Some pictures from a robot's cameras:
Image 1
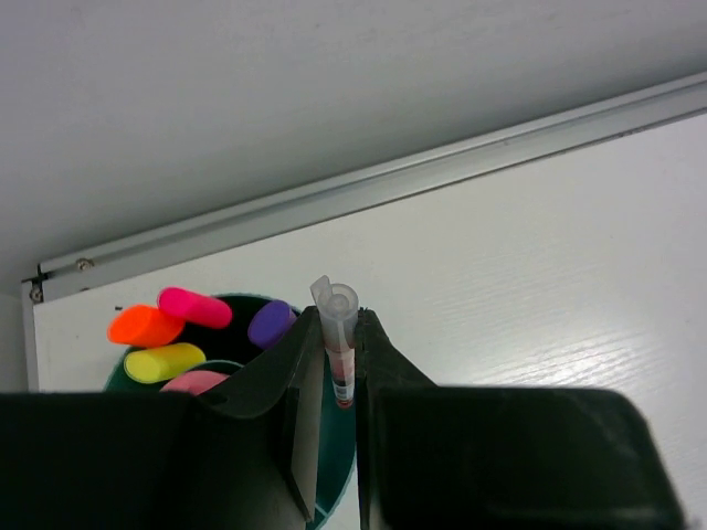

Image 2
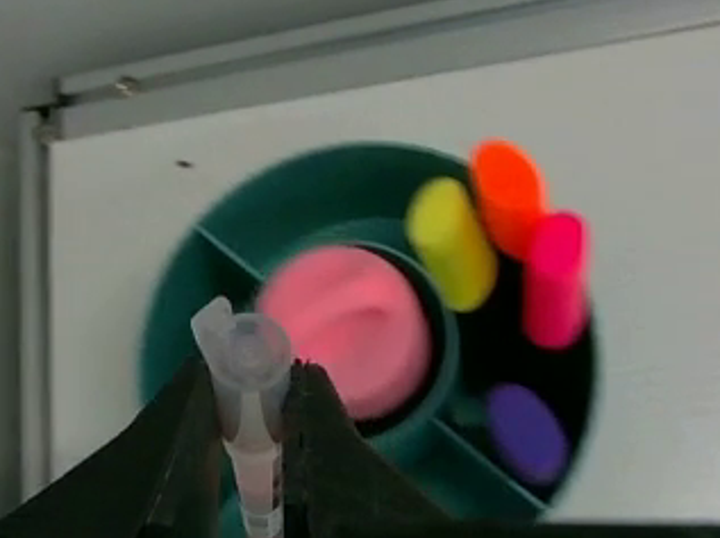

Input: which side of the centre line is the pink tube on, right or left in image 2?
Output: right
